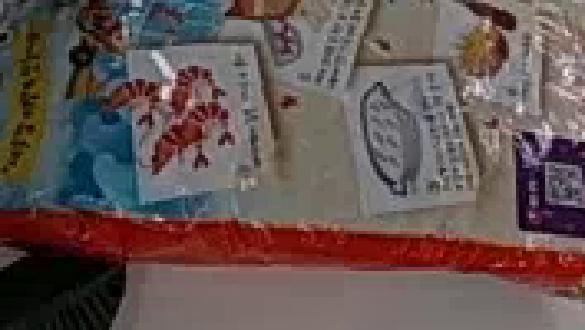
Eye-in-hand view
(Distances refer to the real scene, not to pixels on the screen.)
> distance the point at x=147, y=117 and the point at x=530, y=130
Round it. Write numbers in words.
Ten centimetres
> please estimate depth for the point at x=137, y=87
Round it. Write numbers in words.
Seventeen centimetres
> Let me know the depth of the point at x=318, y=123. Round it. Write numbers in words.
Seventeen centimetres
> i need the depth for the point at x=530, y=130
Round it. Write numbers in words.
Eighteen centimetres
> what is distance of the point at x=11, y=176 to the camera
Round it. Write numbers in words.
Sixteen centimetres
